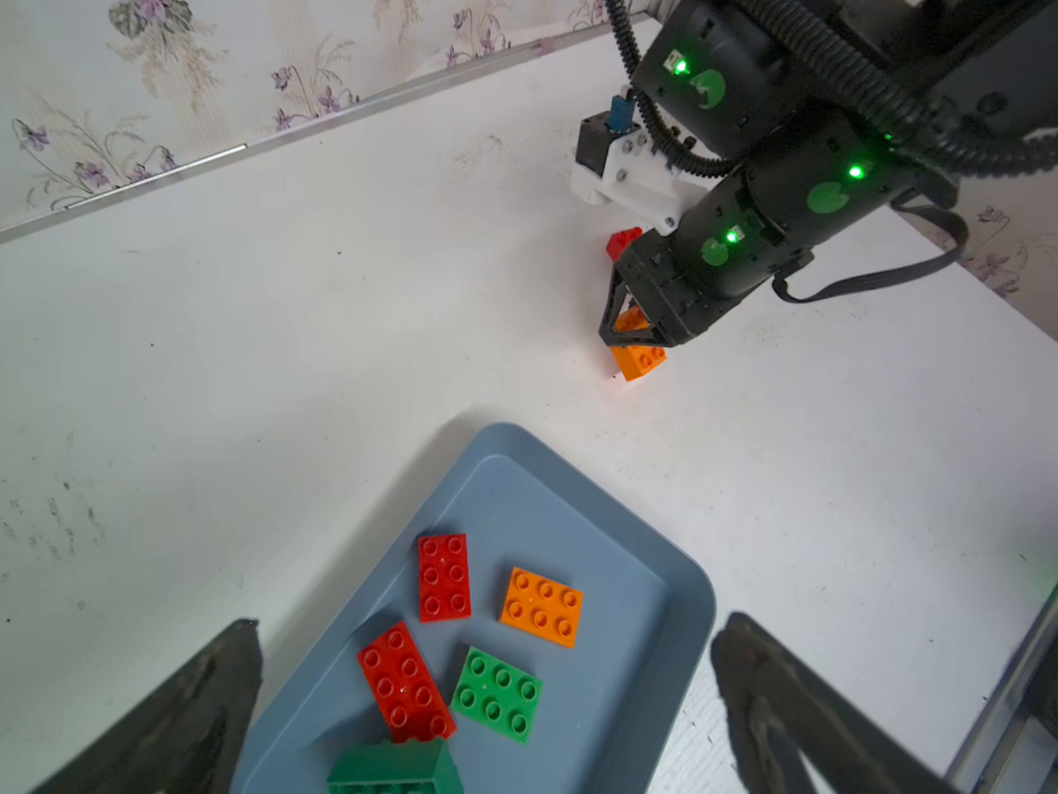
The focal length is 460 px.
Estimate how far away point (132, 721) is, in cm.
6.7
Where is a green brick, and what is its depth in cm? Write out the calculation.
Location: (497, 693)
Edges: (460, 677), (534, 713)
Apparent size = √((534 - 460)² + (713 - 677)²) = 82 px
Physical size ≈ 4.7 cm
Depth = focal length × physical size / apparent size = 460 × 4.7 / 82 = 26.4 cm
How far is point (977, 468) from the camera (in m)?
0.40
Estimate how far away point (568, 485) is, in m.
0.33
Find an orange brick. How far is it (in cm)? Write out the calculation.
Location: (543, 604)
Edges: (507, 594), (579, 621)
Apparent size = √((579 - 507)² + (621 - 594)²) = 77 px
Physical size ≈ 4.8 cm
Depth = focal length × physical size / apparent size = 460 × 4.8 / 77 = 28.7 cm
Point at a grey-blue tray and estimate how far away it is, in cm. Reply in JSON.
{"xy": [538, 519], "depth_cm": 34.0}
